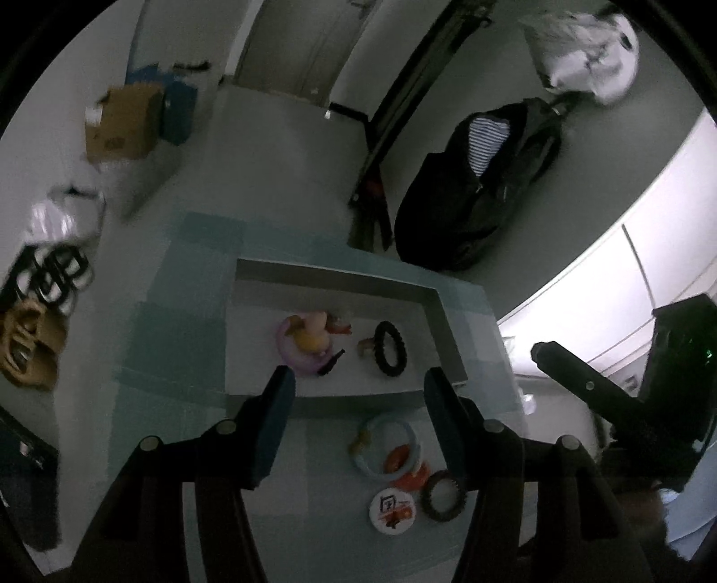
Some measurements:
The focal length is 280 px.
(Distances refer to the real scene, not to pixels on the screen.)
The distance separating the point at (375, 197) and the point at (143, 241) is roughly 0.886 m.
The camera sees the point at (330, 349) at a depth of 0.224 m.
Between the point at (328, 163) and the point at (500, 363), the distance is 1.265 m.
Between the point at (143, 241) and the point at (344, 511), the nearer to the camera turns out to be the point at (344, 511).
